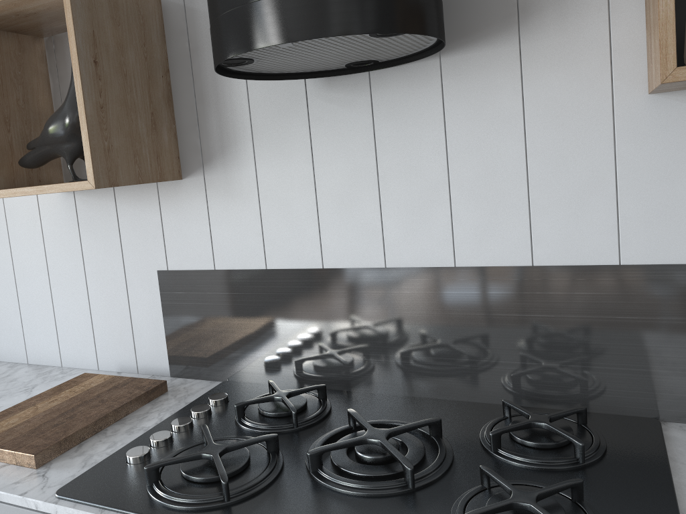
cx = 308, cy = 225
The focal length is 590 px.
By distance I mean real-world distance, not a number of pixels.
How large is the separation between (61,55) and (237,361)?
38.2 inches

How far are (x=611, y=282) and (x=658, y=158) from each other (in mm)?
238

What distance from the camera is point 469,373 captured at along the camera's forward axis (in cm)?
125

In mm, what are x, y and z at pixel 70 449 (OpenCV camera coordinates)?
(-499, 470, 1239)

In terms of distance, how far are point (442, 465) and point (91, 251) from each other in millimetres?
1144

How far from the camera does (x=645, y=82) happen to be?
105 centimetres

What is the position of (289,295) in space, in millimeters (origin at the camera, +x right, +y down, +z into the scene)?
(-47, 169, 1424)

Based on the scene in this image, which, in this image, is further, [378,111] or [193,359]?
[193,359]

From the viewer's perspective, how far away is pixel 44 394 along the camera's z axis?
4.93 ft

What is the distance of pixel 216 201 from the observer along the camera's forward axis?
1481 millimetres

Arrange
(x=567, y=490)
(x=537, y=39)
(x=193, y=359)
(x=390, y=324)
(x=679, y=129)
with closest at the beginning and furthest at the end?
(x=567, y=490)
(x=679, y=129)
(x=537, y=39)
(x=390, y=324)
(x=193, y=359)

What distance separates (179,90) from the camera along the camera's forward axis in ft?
4.87

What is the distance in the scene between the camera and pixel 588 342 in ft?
3.75

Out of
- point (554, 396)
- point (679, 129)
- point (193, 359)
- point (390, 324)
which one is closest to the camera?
point (679, 129)

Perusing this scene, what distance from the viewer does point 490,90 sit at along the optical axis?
116 cm

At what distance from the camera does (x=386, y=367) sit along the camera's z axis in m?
1.34

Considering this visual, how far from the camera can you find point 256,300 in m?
1.47

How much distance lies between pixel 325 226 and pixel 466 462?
0.58 meters

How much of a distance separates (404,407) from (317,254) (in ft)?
1.28

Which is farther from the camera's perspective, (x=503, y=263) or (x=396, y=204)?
(x=396, y=204)

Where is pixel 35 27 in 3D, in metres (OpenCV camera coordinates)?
(-0.72, -0.52, 1.55)

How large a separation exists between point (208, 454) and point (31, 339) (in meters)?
1.06

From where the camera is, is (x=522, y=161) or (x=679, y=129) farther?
(x=522, y=161)
